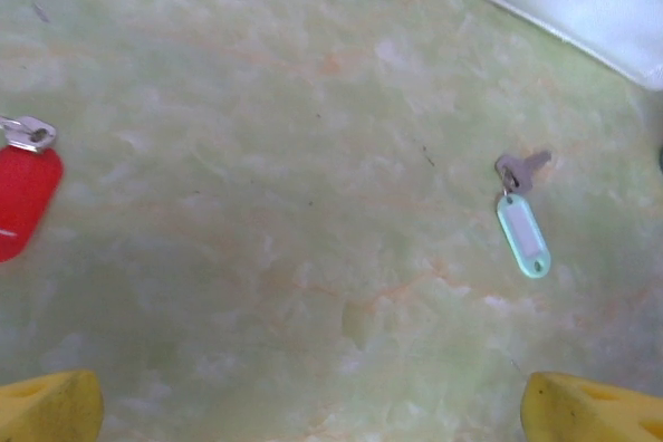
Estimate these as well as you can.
1. If the red-tagged key seen at (5, 202) were picked up and set down right beside the pale green-tagged key seen at (524, 230), would it have moved mostly away from the camera or toward the camera?
A: toward the camera
B: away from the camera
B: away from the camera
2. Where should a robot be, left or right of the red-tagged key seen at (5, 202), to pull it away from the side edge of the picture it's nearest?
A: right
B: left
A: right
3. Pick the item nearer the photo's right edge: the pale green-tagged key seen at (524, 230) or the red-tagged key seen at (5, 202)?
A: the pale green-tagged key
B: the red-tagged key
A: the pale green-tagged key
4. Which side of the pale green-tagged key seen at (524, 230) do I nudge, left or right, so it ends up farther from the middle of the image?
A: right
B: left
B: left
5. If you stood in front of the camera looking at it, would the white box seen at (585, 0) be on your left?
A: no
B: yes
B: yes
